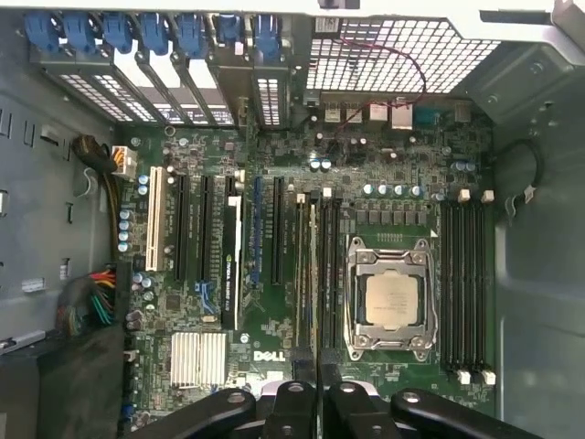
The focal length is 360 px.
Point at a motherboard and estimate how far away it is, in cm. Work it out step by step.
Pixel: (315, 238)
Edges: (134, 273), (492, 259)
Size in pixels = √((492 − 134)² + (273 − 259)²) = 358 px
True size ≈ 30.3 cm
Depth = focal length × true size / size in pixels = 360 × 30.3 / 358 = 30.5 cm
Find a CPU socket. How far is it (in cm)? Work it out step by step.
Pixel: (388, 313)
Edges: (389, 349), (391, 249)
Size in pixels = √((391 − 389)² + (349 − 249)²) = 100 px
True size ≈ 8.3 cm
Depth = focal length × true size / size in pixels = 360 × 8.3 / 100 = 29.9 cm
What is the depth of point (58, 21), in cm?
18.9
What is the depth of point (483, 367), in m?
0.29
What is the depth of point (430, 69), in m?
0.24
